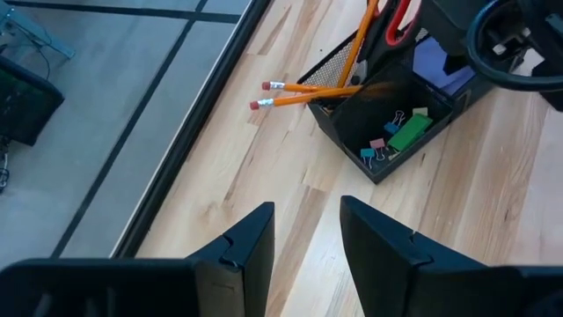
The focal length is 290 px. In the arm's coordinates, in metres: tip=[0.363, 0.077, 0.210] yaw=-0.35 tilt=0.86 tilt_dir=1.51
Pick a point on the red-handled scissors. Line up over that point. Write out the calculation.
Red-handled scissors: at (388, 40)
Going straight down, the gripper lands at: (361, 269)
Gap right in the picture ≈ 0.057 m
Gap up in the picture ≈ 0.177 m
Picture right, in the arm's axes = (cos(yaw), sin(yaw)) = (cos(-0.35), sin(-0.35)) = (0.939, -0.343)
Picture up, in the arm's axes = (-sin(yaw), cos(yaw)) = (0.343, 0.939)
Move = gap right × picture right + gap up × picture up = 0.057 × (0.939, -0.343) + 0.177 × (0.343, 0.939) = (0.114, 0.147) m
Goal = tip + move = (0.363, 0.077) + (0.114, 0.147) = (0.477, 0.224) m
Distance to move = √(0.114² + 0.147²) = 0.186 m
Lined up before moving (within 0.02 m)? 0.186 ≥ 0.02, so no
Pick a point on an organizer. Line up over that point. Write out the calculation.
Organizer: at (353, 118)
Going straight down, the gripper lands at: (361, 269)
Gap right in the picture ≈ 0.015 m (measured parallel to the ground, though from here the point appears left of the landing spot)
Gap up in the picture ≈ 0.135 m
Picture right, in the arm's axes = (cos(yaw), sin(yaw)) = (cos(-0.35), sin(-0.35)) = (0.939, -0.343)
Picture up, in the arm's axes = (-sin(yaw), cos(yaw)) = (0.343, 0.939)
Move = gap right × picture right + gap up × picture up = 0.015 × (0.939, -0.343) + 0.135 × (0.343, 0.939) = (0.060, 0.122) m
Goal = tip + move = (0.363, 0.077) + (0.060, 0.122) = (0.423, 0.199) m
Distance to move = √(0.060² + 0.122²) = 0.136 m
Lined up before moving (within 0.02 m)? 0.136 ≥ 0.02, so no
